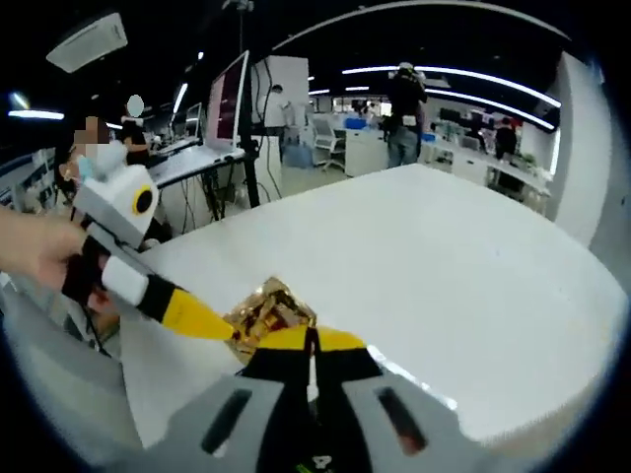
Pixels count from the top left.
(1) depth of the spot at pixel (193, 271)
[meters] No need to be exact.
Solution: 0.3 metres
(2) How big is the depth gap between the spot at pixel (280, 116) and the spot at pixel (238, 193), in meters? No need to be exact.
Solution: 1.6 metres
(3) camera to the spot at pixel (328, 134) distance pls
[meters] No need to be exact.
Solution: 3.0 metres
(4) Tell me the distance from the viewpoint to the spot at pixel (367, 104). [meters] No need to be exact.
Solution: 3.7 metres
